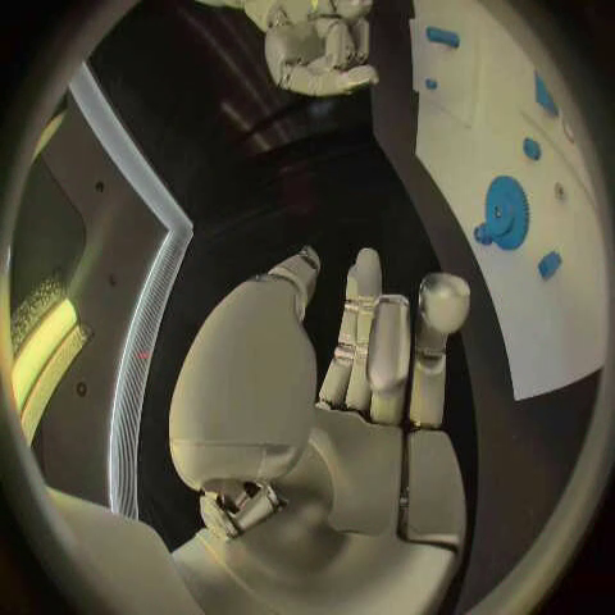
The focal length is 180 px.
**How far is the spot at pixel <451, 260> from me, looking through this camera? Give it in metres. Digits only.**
0.223

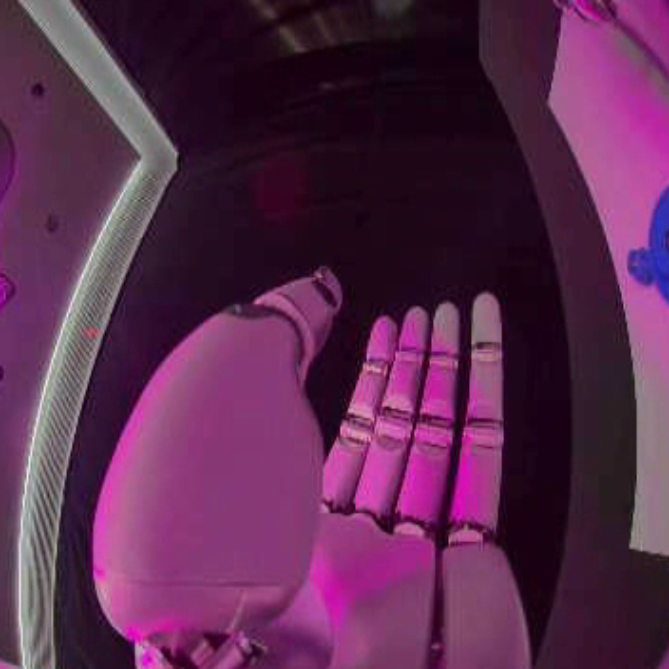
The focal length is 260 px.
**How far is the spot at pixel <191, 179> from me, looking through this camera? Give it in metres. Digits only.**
1.181

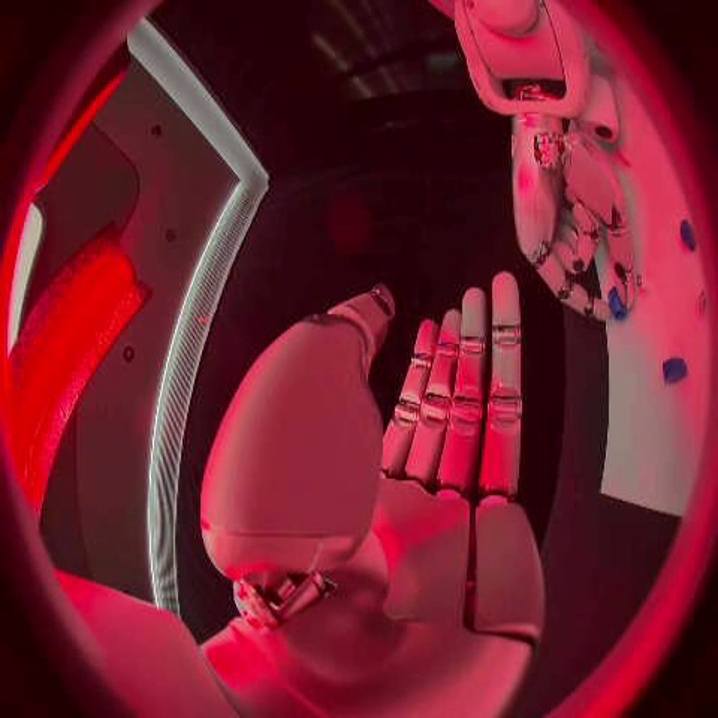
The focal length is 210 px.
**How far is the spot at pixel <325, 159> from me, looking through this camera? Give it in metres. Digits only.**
1.116

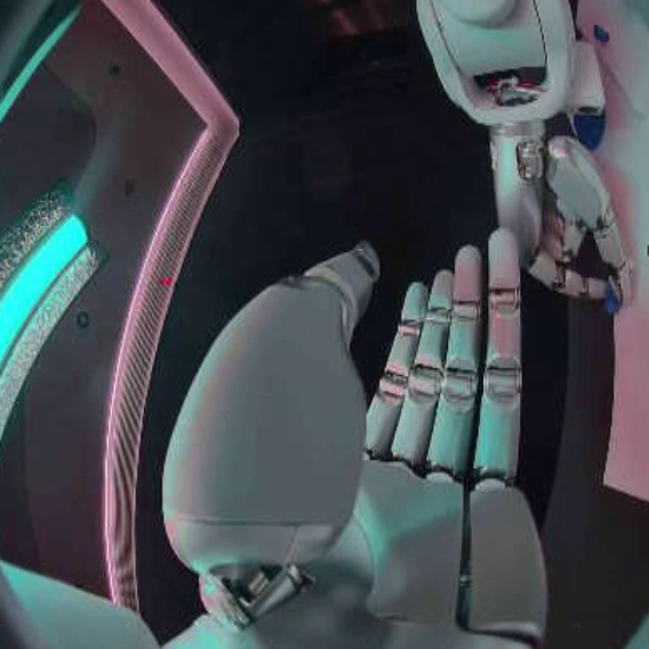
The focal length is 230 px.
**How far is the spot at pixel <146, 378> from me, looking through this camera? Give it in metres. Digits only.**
1.050

